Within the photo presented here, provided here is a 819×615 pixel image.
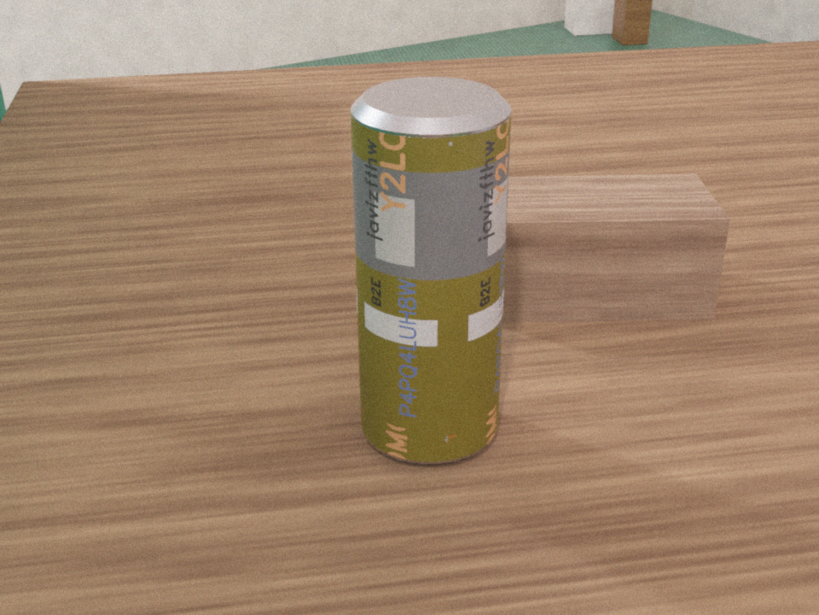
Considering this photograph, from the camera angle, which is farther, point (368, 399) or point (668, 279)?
point (668, 279)

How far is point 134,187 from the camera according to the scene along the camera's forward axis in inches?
24.65

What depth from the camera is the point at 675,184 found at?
1.610 ft

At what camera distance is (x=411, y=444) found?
0.38 m

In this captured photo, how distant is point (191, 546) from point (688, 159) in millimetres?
442

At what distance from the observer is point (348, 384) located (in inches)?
17.02

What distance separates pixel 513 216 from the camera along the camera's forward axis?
1.507ft

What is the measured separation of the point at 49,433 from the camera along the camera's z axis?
0.40 meters

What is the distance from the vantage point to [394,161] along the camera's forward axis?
1.064 feet

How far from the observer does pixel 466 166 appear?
0.33 metres

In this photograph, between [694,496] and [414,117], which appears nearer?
[414,117]

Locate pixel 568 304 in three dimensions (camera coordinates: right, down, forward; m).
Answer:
(0.073, -0.001, 0.474)

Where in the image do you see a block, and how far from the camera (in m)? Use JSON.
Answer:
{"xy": [612, 248], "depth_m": 0.461}

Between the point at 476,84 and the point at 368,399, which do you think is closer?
the point at 476,84

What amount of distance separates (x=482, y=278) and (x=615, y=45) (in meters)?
3.07

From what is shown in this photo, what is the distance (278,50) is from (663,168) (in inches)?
100.13

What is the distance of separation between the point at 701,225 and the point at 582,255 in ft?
0.18

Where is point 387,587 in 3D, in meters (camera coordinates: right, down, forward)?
(-0.007, 0.089, 0.328)
